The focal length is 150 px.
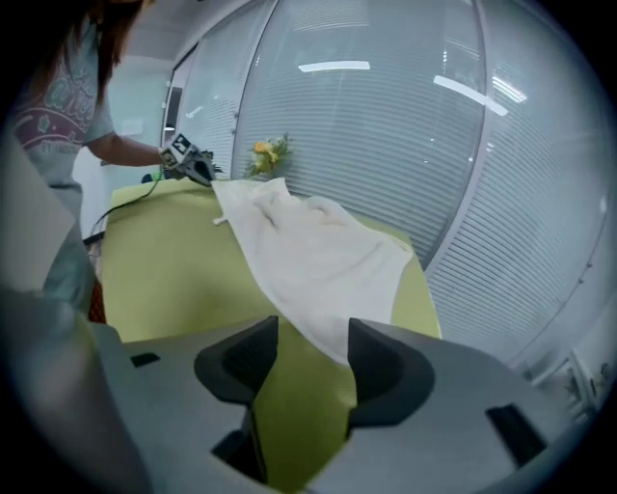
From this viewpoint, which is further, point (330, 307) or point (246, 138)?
point (246, 138)

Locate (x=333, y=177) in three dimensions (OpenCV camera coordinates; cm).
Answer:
(8.5, -27.6, 52.7)

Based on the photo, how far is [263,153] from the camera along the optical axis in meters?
0.513

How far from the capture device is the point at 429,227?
16.55 inches

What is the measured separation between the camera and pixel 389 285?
189mm

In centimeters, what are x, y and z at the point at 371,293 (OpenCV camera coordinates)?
(7.5, 5.6, 17.0)

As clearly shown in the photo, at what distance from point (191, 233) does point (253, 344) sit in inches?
9.06

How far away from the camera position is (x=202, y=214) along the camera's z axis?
0.268 meters

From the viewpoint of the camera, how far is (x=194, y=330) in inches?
3.58

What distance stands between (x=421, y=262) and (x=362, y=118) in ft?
1.886

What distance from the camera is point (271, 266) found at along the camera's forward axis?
0.176 metres

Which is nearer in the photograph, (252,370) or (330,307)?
(252,370)

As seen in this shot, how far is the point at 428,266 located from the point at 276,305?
57.0 centimetres

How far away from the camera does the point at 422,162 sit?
0.363m

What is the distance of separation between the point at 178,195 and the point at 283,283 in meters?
0.503

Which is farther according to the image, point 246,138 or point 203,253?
point 246,138

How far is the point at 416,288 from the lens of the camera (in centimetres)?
20.1

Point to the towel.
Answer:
(308,251)
